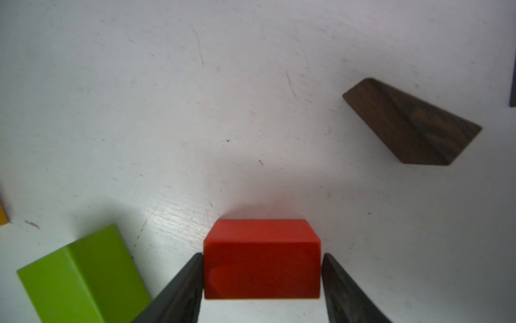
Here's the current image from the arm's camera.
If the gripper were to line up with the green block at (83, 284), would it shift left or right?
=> Left
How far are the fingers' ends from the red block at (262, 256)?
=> 0.4in
